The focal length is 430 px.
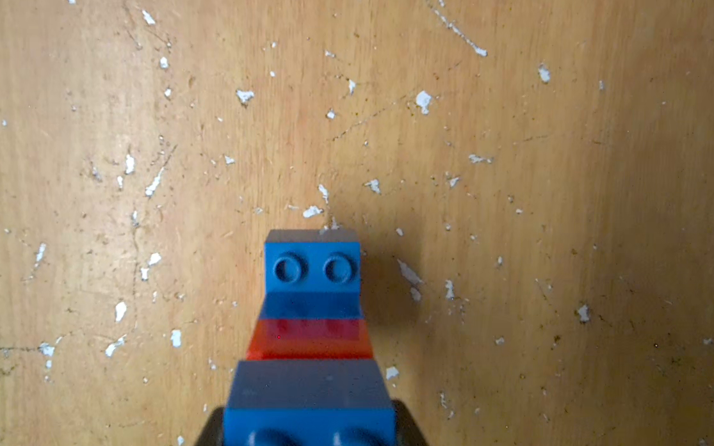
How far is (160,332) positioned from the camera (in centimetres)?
20.0

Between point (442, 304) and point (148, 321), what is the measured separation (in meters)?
0.138

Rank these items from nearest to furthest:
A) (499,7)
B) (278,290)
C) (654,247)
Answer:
1. (278,290)
2. (499,7)
3. (654,247)

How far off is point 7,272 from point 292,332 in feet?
0.559

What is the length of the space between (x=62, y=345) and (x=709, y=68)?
0.313 m

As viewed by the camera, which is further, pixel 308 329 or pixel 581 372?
pixel 581 372

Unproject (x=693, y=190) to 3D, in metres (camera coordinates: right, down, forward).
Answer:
(0.143, -0.015, 0.211)

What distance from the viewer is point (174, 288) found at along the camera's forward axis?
197 mm

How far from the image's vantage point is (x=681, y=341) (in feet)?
0.736

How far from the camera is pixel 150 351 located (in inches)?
7.94

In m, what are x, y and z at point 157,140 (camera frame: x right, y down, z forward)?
(-0.091, -0.035, 0.182)

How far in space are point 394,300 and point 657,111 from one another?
0.136m

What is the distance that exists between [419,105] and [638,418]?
0.171 m

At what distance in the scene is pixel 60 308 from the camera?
193 mm

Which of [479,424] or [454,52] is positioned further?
[479,424]

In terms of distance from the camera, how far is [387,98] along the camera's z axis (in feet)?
0.621

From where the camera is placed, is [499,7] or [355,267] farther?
[499,7]

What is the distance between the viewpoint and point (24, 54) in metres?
0.169

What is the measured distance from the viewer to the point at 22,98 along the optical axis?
0.172m

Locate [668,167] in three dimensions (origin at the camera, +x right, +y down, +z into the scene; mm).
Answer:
(132, -24, 207)

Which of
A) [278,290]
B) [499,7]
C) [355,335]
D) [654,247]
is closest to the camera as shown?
[355,335]

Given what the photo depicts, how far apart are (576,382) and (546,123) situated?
4.47 inches

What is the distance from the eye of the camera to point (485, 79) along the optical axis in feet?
0.630
